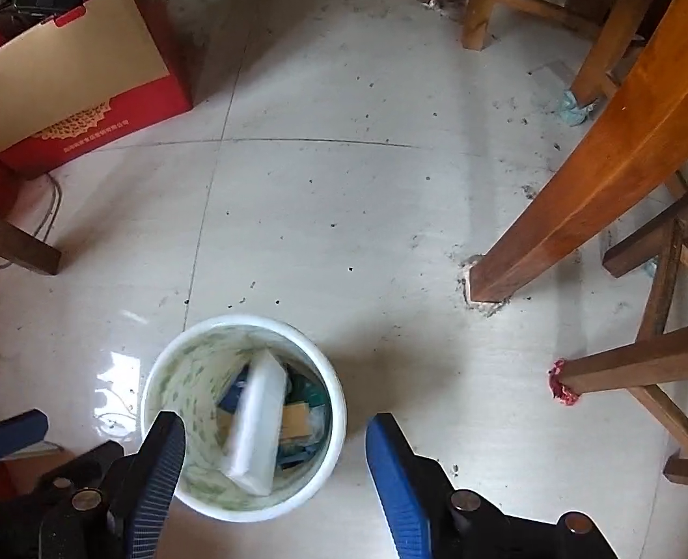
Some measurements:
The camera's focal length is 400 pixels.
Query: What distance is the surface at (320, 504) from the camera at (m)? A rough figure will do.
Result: 0.45 m
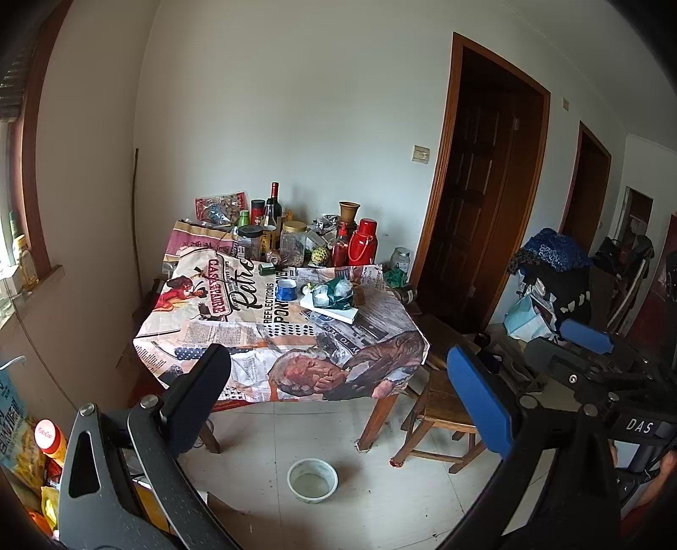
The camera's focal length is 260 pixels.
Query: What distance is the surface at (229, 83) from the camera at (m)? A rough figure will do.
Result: 0.85 m
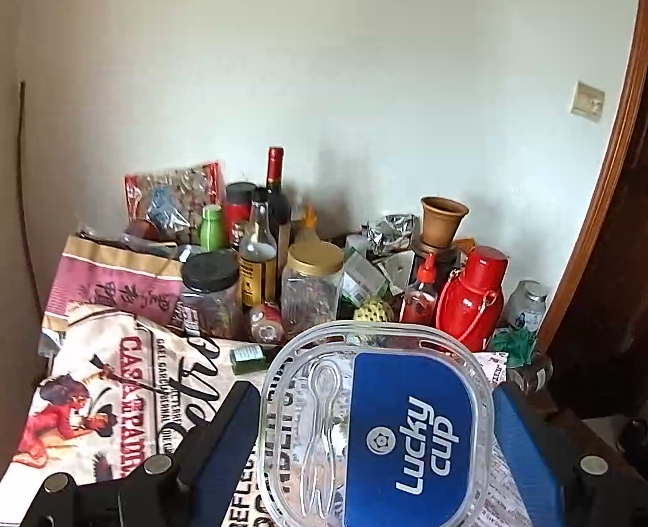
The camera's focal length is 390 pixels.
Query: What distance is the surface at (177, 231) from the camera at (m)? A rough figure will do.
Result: 0.82 m
